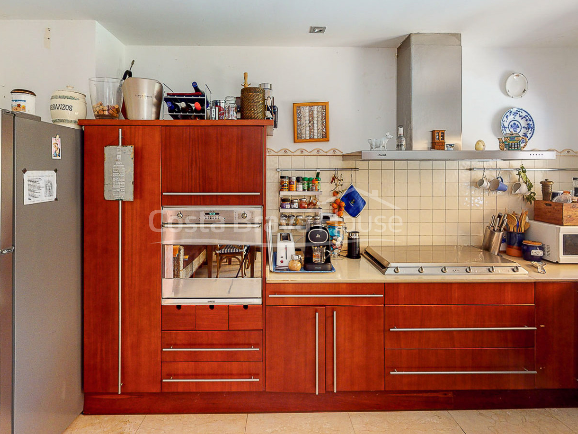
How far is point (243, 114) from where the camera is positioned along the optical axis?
2320 millimetres

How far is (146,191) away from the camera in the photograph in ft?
7.20

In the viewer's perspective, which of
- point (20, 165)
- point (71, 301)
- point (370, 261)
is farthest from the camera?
point (370, 261)

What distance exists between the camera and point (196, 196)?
2.22m

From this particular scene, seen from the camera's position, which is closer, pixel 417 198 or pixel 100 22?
pixel 100 22

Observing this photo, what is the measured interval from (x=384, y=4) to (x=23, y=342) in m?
2.61

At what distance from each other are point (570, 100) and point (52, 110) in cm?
366

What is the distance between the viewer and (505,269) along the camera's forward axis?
93.5 inches

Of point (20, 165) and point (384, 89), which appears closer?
point (20, 165)

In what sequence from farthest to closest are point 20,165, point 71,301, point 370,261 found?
point 370,261 > point 71,301 > point 20,165

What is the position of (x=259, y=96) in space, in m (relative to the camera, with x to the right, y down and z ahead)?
(-0.18, -0.74, 2.33)

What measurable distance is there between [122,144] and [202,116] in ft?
1.66

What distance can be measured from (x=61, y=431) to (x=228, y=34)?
2.64 metres

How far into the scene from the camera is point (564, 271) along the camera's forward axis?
248cm

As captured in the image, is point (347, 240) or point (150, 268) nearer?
point (150, 268)

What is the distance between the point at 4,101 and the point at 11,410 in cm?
188

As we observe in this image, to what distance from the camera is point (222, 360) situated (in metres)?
2.24

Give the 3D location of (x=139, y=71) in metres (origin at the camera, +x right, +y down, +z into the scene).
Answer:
(-1.13, -1.10, 2.84)

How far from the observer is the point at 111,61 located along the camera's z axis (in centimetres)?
262

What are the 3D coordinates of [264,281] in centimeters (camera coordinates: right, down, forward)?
(-15, 38, 226)

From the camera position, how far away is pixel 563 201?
275cm

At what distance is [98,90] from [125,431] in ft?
6.48

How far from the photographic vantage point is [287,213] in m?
2.84
